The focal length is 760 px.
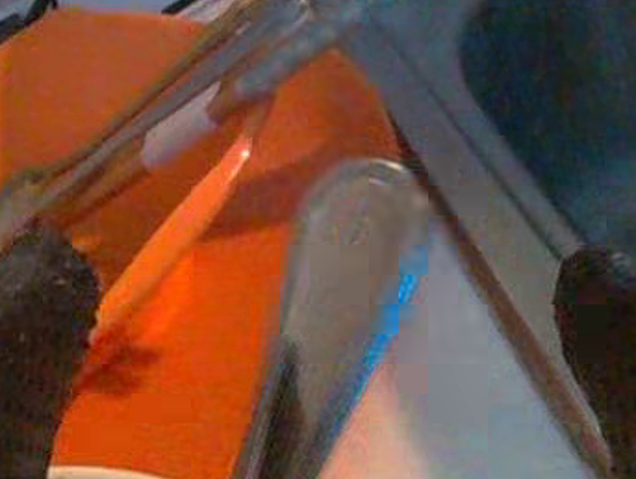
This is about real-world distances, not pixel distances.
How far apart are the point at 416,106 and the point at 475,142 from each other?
3.4 cm

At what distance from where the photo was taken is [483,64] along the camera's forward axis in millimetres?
333

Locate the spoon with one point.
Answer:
(334, 281)

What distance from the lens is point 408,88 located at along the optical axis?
302 mm

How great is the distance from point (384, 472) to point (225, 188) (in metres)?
0.08

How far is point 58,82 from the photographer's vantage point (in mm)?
290

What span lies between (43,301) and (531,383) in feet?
0.47

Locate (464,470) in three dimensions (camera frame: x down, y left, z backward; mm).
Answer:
(55, -35, -184)

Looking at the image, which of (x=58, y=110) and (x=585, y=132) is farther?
(x=585, y=132)

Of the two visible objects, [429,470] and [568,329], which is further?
[429,470]

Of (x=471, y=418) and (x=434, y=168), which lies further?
(x=434, y=168)

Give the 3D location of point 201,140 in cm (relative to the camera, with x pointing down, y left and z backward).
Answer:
(-2.8, 3.3, -21.0)

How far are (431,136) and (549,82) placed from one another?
0.447 feet

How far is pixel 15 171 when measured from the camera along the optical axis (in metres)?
0.28

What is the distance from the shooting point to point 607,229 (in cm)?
44.0

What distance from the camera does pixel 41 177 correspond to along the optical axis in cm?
25.8

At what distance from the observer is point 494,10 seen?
1.125 feet

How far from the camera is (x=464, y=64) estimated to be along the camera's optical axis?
0.31 metres
